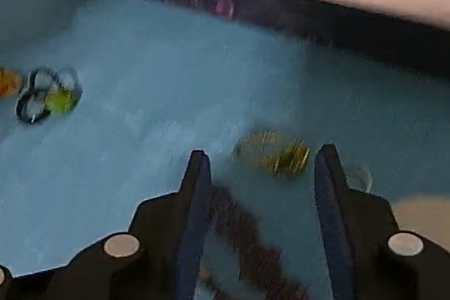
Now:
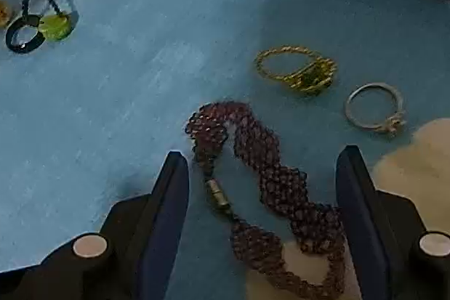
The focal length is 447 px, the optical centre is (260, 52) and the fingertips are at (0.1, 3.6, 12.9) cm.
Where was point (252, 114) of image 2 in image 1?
[233, 197]
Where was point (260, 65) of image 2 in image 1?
[241, 150]
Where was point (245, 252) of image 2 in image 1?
out of view
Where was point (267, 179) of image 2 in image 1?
[245, 256]
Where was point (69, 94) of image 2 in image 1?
[74, 166]
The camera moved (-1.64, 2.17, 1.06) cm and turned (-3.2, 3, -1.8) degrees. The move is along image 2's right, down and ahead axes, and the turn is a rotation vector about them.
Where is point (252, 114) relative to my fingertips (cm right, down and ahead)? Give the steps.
In image 1: (233, 197)
Lens distortion: too large to triangulate
Depth by eye ≈ 14.6 cm
Right of the camera = (x − centre x) × depth / focal length = (252 − 260) × 14.6 / 447 = -0.3 cm
Down from the camera = (y − centre y) × depth / focal length = (114 − 52) × 14.6 / 447 = 2.0 cm
Offset = (right, down, depth) − fingertips = (-0.3, 2.0, 14.6) − (0.1, 3.6, 12.9) = (-0.4, -1.6, 1.7) cm
If I closed now, would that point be between the fingertips? no
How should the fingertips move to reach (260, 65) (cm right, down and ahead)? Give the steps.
In image 1: (241, 150)
Lens distortion: small
Corrected for the turn = (241, 150) rotated by (3.2, -3, 1.8) degrees = (215, 123)
Disparity in y = 123 − 65 = 58 px
Pixels from centre = 123 − 52 = 71 px
Depth = (focal length × move down − pixels from centre × move ahead) / disparity = (447 × 2.17 − 71 × 1.06) / 58 = (969.99 − 75.26) / 58 = 894.73 / 58 = 15.4 cm
Right of the camera = (x − centre x) × depth / focal length = (260 − 260) × 15.4 / 447 = 0.0 cm
Down from the camera = (y − centre y) × depth / focal length = (65 − 52) × 15.4 / 447 = 0.4 cm
Offset = (right, down, depth) − fingertips = (0.0, 0.4, 15.4) − (0.1, 3.6, 12.9) = (-0.1, -3.2, 2.5) cm
If I closed now, would that point be between the fingertips? no
